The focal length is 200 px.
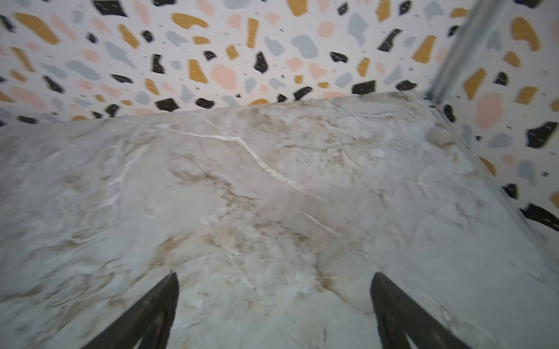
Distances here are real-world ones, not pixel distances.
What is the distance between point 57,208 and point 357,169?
21.33 inches

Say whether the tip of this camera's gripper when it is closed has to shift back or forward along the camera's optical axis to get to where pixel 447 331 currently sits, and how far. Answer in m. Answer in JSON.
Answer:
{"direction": "back", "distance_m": 0.033}

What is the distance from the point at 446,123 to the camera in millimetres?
399

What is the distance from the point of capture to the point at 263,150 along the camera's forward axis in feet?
1.286

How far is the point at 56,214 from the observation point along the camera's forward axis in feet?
1.140

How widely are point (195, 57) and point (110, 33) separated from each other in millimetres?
162

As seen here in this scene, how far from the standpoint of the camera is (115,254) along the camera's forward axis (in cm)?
29.5

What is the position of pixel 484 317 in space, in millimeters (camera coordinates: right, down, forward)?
(231, 150, 216)

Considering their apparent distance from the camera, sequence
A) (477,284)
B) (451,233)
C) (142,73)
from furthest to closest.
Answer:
(142,73) > (451,233) > (477,284)

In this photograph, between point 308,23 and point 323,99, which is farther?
point 323,99

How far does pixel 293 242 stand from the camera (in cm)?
28.2

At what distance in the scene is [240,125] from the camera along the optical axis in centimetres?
44.4

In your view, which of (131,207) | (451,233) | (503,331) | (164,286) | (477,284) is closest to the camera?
(164,286)

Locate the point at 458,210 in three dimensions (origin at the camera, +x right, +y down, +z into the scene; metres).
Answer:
(0.270, 0.053, 0.286)

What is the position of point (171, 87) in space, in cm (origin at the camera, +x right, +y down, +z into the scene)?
(-25.1, -19.3, 47.8)

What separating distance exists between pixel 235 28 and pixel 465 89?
1.619 ft

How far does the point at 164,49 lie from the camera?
0.415 m

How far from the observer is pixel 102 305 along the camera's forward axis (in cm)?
25.7

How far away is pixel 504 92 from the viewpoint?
344 mm

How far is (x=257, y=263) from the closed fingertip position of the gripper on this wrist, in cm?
18.9

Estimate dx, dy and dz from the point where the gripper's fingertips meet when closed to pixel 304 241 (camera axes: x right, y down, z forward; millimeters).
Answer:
(44, 43, 187)

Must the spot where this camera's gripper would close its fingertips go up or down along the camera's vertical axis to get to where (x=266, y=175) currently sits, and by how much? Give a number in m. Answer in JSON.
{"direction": "up", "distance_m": 0.044}

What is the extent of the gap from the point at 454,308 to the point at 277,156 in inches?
12.08

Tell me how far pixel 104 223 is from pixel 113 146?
192mm

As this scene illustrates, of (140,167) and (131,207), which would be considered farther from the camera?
(140,167)

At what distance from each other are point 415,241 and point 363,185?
100 millimetres

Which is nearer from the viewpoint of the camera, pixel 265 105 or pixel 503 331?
pixel 503 331
